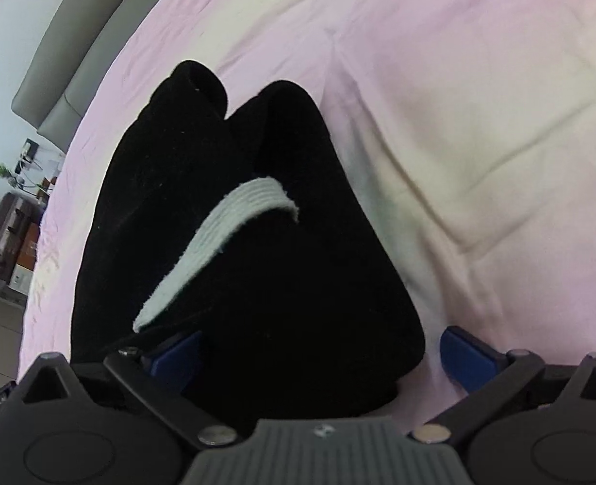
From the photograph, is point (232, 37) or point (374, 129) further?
point (232, 37)

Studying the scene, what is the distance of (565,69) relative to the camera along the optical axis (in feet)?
0.334

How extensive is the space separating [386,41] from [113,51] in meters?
1.203

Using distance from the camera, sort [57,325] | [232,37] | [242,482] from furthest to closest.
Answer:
[57,325] → [232,37] → [242,482]

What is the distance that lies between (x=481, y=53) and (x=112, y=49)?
1.267 m

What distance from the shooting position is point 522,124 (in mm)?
111

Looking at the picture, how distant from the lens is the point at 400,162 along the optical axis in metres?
0.139

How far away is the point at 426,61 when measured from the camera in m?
0.147

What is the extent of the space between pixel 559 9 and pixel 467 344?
15.3cm

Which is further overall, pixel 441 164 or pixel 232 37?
pixel 232 37

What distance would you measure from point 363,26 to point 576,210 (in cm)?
17.1

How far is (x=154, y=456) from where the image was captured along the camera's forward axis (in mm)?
50

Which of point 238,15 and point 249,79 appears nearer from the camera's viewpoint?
point 249,79

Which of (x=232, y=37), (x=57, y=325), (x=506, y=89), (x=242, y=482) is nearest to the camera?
(x=242, y=482)

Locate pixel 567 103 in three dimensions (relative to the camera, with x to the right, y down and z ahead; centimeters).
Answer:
(9.9, -5.3, 10.0)

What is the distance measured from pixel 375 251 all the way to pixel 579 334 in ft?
0.251

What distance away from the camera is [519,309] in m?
0.094

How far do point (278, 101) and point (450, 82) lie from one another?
0.258ft

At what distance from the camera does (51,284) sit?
732 mm

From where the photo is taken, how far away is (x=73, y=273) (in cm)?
55.0

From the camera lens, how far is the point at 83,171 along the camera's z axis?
78.0 centimetres

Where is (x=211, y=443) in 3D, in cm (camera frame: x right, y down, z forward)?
(-1.6, 3.5, 5.6)

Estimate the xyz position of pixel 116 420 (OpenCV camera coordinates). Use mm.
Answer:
(-36, 34, 58)
